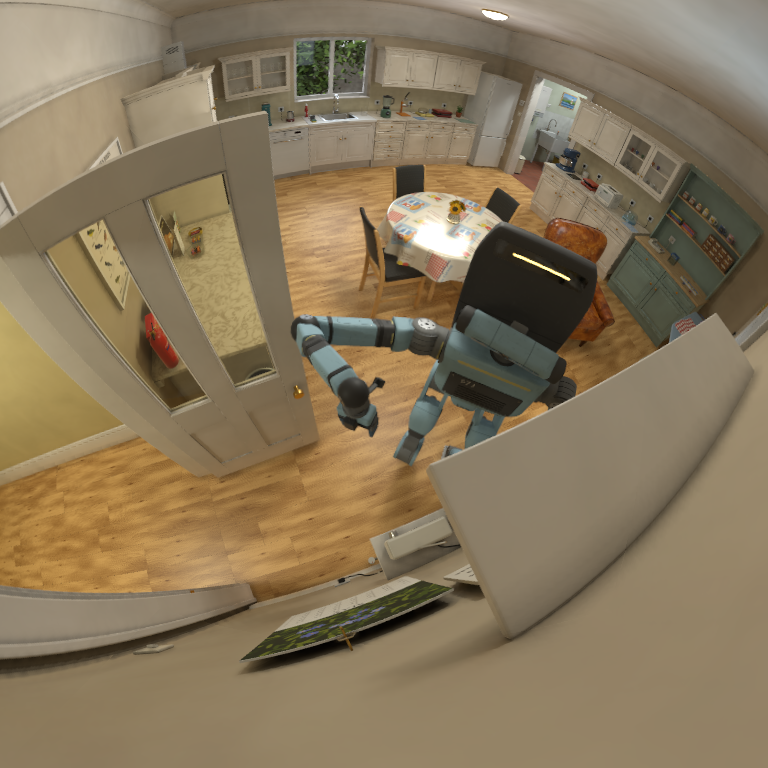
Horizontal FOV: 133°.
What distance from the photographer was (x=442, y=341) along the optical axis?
1133mm

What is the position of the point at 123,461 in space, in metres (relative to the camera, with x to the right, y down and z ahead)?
(-2.039, 0.607, 1.990)

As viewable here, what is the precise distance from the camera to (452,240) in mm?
2404

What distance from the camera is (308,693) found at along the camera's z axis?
190mm

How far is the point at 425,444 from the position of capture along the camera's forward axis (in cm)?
233.8

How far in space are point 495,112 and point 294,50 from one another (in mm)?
3394

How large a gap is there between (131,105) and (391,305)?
8.919 feet

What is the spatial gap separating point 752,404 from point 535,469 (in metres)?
0.38

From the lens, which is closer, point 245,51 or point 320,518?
point 320,518

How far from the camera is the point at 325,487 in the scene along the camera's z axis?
83.30 inches

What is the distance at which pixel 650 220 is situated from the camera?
3003 millimetres

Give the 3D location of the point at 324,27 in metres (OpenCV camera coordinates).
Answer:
(-0.826, -4.952, 2.628)

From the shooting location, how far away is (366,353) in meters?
2.69

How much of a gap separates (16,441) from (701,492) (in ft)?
11.11

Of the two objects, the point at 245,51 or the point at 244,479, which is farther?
the point at 245,51

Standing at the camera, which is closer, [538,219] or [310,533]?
[310,533]

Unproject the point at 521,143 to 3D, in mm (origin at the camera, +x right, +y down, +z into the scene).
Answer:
(2500, -4372, 4566)

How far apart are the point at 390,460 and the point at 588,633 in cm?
216.4

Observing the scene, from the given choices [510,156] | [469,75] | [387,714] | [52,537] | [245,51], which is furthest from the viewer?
[510,156]

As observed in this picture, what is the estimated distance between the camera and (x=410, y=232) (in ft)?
7.88

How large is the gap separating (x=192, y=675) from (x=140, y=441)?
2.45m

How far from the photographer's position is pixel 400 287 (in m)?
3.12

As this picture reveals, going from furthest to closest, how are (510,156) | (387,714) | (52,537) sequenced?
(510,156)
(52,537)
(387,714)
